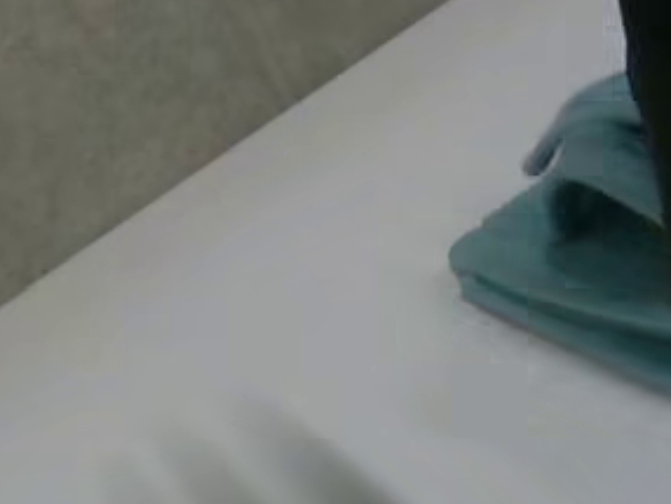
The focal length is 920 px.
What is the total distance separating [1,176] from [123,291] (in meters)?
0.16

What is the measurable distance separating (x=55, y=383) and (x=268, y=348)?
5.66 inches

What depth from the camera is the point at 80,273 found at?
0.61 meters

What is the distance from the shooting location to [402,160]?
50.7 centimetres

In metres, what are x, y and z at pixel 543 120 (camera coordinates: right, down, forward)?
(0.099, -0.064, 0.460)

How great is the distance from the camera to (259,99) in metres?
0.70

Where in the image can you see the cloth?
(580, 254)

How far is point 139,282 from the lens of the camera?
54.3 cm

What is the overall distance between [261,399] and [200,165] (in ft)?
1.19

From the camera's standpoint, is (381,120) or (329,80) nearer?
(381,120)

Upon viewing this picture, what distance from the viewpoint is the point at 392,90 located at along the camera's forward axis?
2.047 feet

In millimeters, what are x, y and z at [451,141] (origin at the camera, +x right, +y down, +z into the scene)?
(60, -58, 496)

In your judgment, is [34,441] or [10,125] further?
[10,125]

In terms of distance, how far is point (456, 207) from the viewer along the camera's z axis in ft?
1.39

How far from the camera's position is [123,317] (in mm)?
507

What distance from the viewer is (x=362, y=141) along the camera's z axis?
56.7 cm

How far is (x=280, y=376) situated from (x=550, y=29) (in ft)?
1.04

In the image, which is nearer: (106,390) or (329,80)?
(106,390)
